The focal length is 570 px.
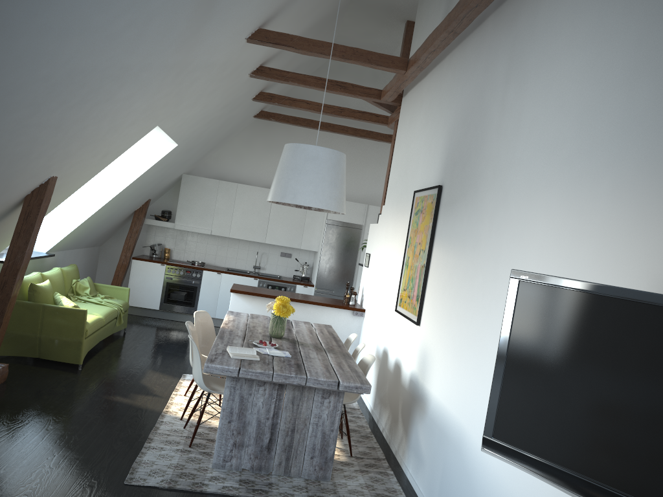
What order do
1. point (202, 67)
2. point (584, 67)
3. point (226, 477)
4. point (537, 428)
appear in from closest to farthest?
point (537, 428) → point (584, 67) → point (226, 477) → point (202, 67)

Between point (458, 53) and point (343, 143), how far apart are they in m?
5.27

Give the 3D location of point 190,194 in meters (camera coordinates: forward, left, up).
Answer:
(9.39, 2.30, 0.88)

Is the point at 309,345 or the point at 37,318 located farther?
the point at 37,318

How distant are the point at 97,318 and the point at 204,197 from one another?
3508mm

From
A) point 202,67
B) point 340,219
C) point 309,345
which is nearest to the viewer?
point 309,345

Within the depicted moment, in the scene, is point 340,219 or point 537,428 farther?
point 340,219

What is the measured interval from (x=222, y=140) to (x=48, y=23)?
646 centimetres

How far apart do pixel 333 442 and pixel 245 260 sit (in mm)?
6200

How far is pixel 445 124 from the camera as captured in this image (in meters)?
4.99

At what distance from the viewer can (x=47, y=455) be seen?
3.80m

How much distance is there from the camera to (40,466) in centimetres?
364

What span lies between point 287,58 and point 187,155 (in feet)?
6.78

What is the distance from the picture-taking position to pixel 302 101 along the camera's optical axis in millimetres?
8248

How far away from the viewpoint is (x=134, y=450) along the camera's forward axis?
13.5 feet

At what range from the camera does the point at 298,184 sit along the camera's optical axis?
469 centimetres

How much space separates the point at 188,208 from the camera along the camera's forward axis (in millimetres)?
9394

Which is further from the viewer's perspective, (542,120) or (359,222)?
(359,222)

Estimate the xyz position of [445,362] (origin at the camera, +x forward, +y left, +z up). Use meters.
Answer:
(4.03, -0.80, -0.80)

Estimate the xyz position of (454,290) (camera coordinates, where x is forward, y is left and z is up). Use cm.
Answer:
(408, -88, -30)

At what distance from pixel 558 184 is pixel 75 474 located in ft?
10.9

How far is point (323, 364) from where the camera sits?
4.32 meters

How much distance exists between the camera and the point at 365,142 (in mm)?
10163
